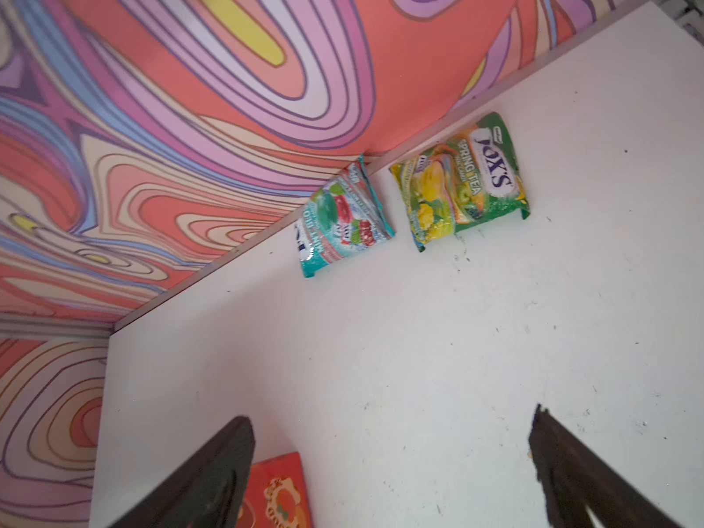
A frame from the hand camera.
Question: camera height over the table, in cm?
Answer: The camera is at 35.1 cm.

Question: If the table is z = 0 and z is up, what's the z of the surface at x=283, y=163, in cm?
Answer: Its height is 6.8 cm.

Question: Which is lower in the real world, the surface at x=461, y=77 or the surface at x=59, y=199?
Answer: It's the surface at x=461, y=77.

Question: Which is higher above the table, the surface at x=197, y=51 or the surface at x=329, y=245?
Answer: The surface at x=197, y=51 is higher.

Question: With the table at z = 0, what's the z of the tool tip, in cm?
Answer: The drop is 25.7 cm.

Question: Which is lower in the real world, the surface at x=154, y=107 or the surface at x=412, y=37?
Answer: The surface at x=412, y=37 is lower.

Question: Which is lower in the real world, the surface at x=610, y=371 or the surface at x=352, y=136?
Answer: The surface at x=610, y=371 is lower.

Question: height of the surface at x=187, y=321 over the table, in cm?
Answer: It's 0.0 cm up.

